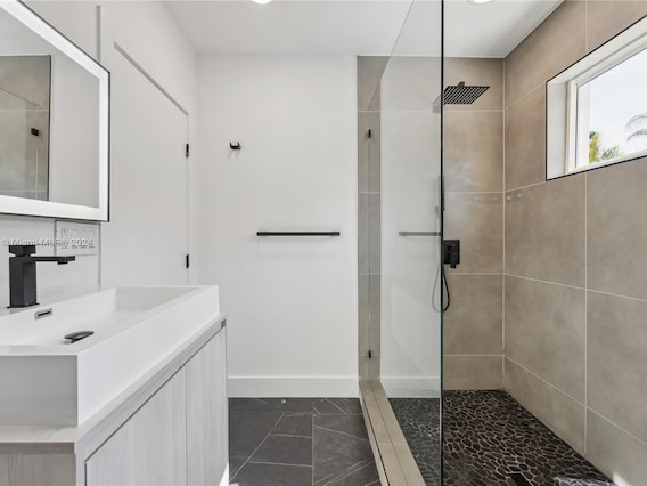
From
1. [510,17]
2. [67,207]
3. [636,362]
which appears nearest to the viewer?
[67,207]

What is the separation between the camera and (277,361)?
245cm

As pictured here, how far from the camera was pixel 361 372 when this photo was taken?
2.43 m

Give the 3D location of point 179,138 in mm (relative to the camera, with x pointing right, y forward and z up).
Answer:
(-907, 2072, 654)

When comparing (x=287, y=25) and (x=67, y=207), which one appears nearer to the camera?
(x=67, y=207)

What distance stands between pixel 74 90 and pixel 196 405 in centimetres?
112

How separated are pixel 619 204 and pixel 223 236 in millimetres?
2253

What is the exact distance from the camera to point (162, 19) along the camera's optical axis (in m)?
1.83

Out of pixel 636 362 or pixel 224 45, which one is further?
pixel 224 45

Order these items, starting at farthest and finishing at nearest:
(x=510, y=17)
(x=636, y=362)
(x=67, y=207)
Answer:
(x=510, y=17) > (x=636, y=362) > (x=67, y=207)

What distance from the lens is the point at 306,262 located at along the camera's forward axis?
8.04 ft

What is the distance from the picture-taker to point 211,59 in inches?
94.0

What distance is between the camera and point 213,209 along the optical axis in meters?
2.42

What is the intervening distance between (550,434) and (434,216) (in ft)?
5.63

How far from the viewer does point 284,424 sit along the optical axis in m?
2.06

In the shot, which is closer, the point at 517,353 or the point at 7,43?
the point at 7,43

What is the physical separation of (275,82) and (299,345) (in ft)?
6.29

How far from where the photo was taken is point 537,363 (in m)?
2.15

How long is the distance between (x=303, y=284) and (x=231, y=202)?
80 centimetres

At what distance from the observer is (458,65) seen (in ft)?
7.98

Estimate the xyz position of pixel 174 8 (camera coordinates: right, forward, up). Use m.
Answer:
(-0.86, 1.90, 1.35)

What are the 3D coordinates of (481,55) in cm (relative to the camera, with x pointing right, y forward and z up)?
(110, 240, 132)

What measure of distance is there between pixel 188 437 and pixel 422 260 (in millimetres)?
983
